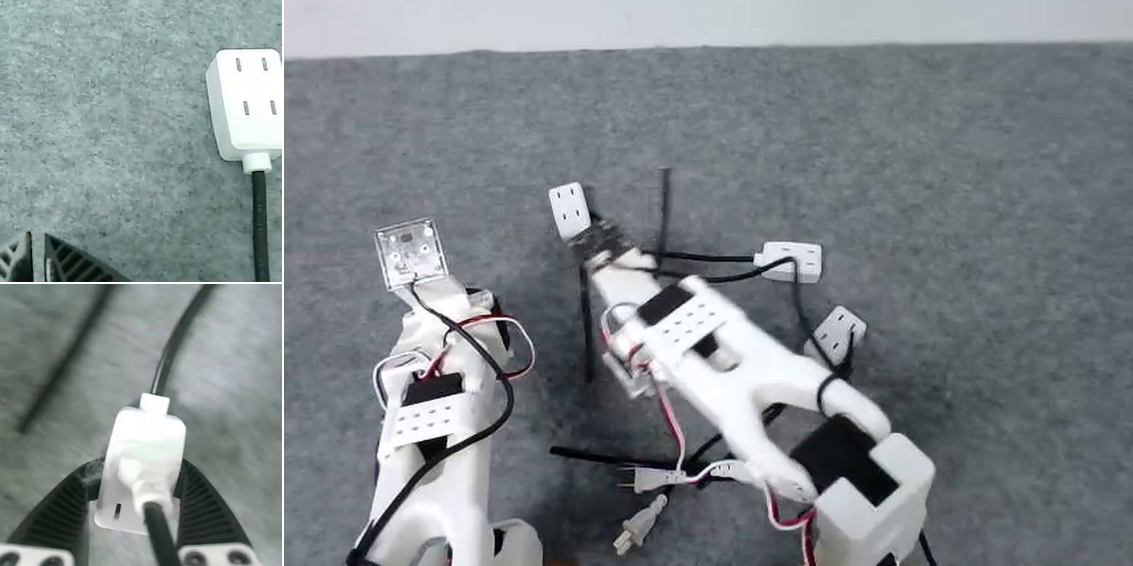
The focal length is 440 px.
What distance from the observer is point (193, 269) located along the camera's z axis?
0.526 feet

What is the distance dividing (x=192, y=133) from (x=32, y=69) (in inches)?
2.69

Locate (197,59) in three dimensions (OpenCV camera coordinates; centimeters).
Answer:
(2.3, -3.3, 18.9)

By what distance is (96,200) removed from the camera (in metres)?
0.160

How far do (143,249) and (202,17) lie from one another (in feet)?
0.332

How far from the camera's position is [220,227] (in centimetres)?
16.8

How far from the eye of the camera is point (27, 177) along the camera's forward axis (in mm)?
157

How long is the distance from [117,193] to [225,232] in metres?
0.042

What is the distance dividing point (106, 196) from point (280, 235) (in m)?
0.066

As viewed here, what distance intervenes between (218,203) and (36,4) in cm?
10.9

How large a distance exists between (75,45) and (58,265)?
0.101 metres

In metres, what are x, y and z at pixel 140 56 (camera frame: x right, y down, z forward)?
(0.000, -0.034, 0.184)

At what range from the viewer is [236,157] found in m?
0.171

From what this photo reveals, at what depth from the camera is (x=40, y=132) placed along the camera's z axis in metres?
0.164

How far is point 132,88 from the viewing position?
0.178 m

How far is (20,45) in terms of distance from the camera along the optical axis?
17.5cm

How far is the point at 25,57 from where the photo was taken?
173mm

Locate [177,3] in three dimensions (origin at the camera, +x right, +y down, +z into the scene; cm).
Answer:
(1.5, -5.8, 19.6)
